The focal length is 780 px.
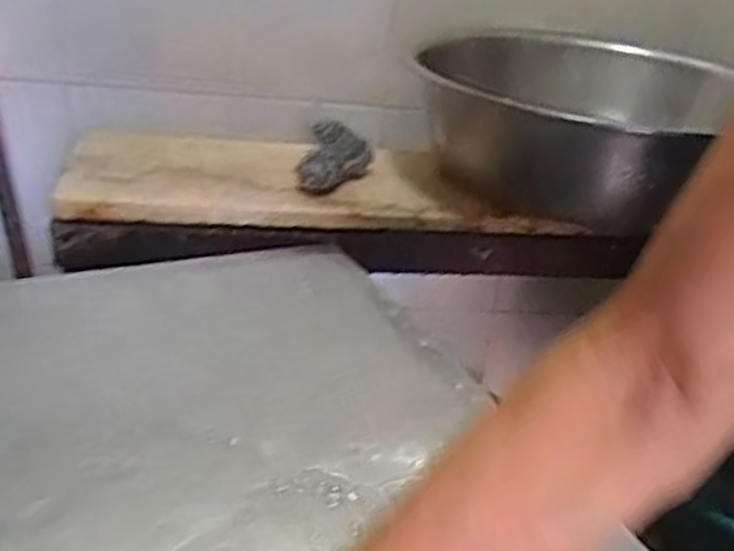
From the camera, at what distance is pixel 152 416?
0.488 metres

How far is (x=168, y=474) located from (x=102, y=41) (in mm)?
1130

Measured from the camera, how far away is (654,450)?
27.1 centimetres

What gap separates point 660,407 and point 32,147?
0.860 metres

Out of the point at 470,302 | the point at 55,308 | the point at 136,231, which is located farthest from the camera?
the point at 470,302

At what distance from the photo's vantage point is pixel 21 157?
0.944 meters

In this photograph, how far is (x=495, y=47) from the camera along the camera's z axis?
3.133 ft

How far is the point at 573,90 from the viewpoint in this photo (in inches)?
37.24

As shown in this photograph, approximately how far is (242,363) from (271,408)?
0.054m

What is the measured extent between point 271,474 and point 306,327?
174 millimetres

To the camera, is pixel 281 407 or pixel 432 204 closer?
pixel 281 407

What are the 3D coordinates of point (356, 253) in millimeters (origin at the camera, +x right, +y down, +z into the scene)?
(-9, -19, 735)

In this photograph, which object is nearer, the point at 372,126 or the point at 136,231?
the point at 136,231

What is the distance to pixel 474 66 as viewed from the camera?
0.949 metres

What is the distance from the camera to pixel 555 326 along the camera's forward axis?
47.89 inches

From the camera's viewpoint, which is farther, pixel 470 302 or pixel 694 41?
pixel 470 302

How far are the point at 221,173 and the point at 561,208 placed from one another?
13.02 inches

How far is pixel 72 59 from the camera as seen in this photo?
1.402 meters

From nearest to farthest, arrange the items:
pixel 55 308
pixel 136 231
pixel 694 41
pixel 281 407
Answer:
pixel 281 407, pixel 55 308, pixel 136 231, pixel 694 41

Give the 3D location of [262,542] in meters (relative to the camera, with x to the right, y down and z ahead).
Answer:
(-0.055, 0.142, 0.404)

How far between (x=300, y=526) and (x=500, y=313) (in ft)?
2.667

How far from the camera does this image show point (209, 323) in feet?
1.936

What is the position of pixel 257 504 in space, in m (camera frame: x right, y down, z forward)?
(-0.061, 0.128, 0.426)
